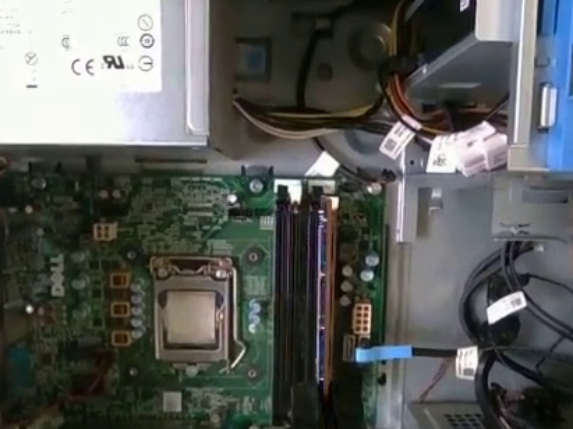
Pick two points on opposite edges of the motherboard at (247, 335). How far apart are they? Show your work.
Real span ≈ 22.5 cm
Opposite edges: (25, 330), (381, 338)
Span in the image = √((381 - 25)² + (338 - 330)²) = 356 px
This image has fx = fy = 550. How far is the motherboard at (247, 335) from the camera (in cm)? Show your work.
Depth = focal length · real span / span in the image = 550 · 22.5 / 356 = 34.8 cm
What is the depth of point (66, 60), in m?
0.188
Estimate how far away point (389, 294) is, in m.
0.357
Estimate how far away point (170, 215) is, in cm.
33.8
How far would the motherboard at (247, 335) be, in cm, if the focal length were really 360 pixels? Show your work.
Depth = focal length · real span / span in the image = 360 · 22.5 / 356 = 22.8 cm
